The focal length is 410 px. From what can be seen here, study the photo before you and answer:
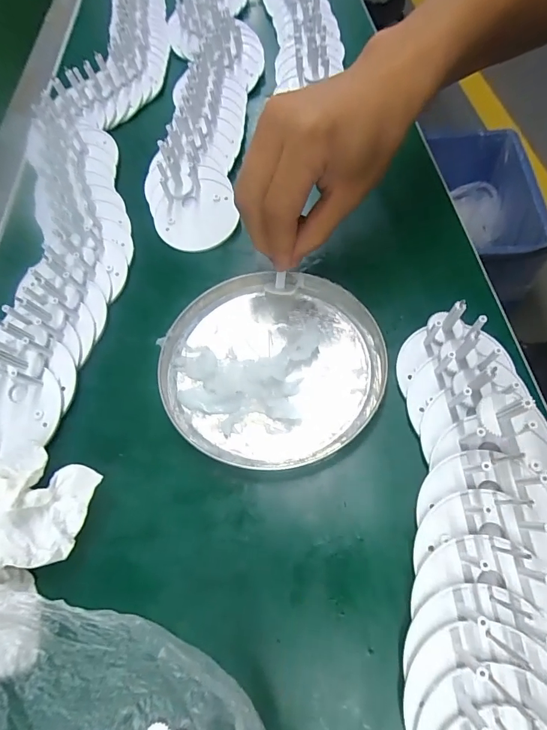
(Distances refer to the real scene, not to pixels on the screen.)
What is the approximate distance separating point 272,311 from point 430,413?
4.51 inches

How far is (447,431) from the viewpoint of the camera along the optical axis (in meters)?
0.210

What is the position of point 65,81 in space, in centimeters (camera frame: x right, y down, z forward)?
(-18.1, -24.6, 36.0)

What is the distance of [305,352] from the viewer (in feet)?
0.795

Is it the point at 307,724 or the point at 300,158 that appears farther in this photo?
the point at 300,158

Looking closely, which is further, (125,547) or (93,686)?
(125,547)

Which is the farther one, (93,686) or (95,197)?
(95,197)

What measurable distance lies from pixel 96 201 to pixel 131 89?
0.162 metres

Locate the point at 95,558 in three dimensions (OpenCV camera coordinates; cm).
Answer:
(-8.5, 9.2, 19.8)

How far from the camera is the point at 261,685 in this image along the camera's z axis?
171 millimetres

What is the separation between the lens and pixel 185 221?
12.06 inches

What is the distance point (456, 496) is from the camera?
0.190m

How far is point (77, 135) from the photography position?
0.339 m

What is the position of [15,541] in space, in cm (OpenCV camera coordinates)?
(-10.9, 7.4, 17.5)

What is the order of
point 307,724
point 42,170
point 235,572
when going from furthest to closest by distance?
1. point 42,170
2. point 235,572
3. point 307,724

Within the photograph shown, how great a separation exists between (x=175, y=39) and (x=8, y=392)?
1.412 feet

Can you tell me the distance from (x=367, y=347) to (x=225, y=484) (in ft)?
0.374

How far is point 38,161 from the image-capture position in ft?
1.021

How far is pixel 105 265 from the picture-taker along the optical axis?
0.283 metres

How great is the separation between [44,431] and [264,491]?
0.125m

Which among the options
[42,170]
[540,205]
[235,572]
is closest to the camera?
[235,572]

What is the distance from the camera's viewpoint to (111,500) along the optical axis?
21.1 cm

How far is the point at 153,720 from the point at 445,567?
0.440 ft
